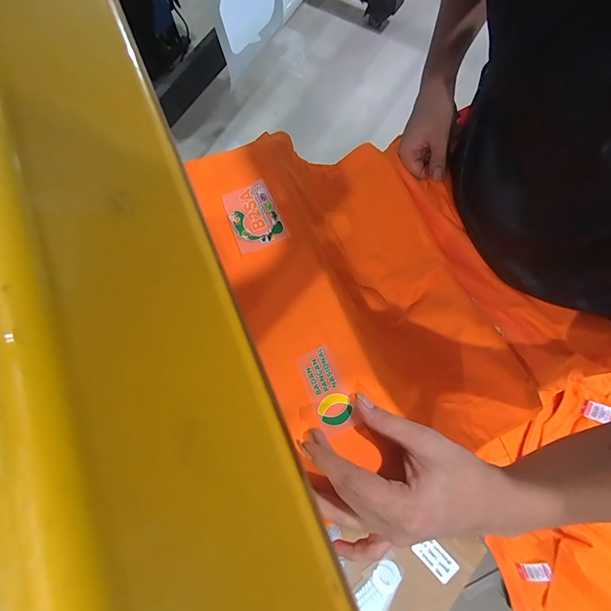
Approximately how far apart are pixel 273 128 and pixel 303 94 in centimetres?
20.8

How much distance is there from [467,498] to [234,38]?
3.536ft

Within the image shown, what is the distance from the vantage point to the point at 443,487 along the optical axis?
0.768ft

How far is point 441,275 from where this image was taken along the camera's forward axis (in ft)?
1.44

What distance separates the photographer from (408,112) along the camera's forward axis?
48.81 inches

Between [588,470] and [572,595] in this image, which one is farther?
[572,595]

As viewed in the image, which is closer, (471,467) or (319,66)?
(471,467)

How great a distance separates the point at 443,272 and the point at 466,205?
0.09 metres

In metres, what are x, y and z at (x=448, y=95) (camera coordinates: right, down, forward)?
(0.183, -0.270, 0.424)

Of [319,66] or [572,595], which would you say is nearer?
[572,595]

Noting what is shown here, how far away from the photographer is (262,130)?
1.37 m

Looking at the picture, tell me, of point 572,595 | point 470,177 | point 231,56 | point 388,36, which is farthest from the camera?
point 388,36

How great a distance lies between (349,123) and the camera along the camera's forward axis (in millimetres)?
1311

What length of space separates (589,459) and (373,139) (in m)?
1.27

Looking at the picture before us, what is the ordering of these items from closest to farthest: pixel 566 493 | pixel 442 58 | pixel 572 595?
pixel 566 493, pixel 442 58, pixel 572 595

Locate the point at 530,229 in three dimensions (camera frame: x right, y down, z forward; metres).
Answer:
(0.205, -0.070, 0.301)

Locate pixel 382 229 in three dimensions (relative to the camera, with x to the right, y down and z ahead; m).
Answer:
(0.113, -0.112, 0.485)

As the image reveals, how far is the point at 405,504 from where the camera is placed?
224 millimetres

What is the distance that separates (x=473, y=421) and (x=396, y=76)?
1.42 metres

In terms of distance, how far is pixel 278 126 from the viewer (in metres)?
1.37

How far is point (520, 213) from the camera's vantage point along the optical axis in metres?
0.30

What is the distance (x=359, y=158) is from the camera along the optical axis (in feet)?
1.70

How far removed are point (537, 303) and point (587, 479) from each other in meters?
0.21
